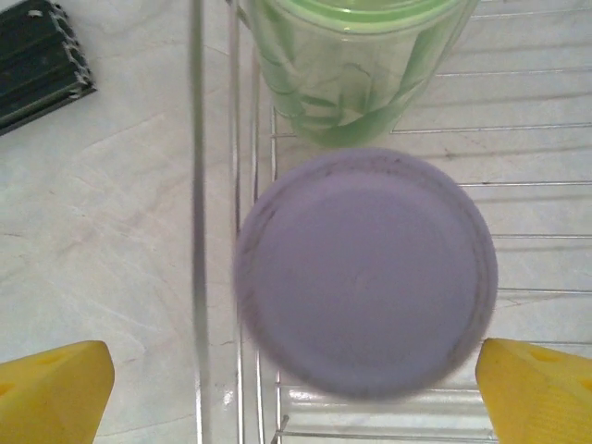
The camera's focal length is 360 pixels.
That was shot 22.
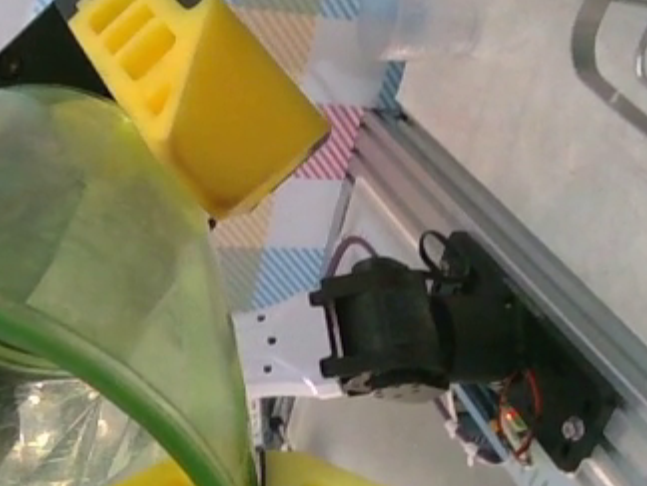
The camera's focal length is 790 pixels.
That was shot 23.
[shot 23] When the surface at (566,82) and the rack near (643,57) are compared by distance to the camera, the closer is the rack near (643,57).
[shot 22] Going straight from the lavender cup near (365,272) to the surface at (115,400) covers 253 mm.
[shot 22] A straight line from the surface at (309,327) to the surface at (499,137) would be 203 mm long.
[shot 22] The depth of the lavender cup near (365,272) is 80 mm.
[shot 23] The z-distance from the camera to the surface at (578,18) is 532 mm.
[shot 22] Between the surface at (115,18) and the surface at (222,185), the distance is 133 mm.
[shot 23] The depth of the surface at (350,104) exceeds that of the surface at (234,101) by 678 mm.
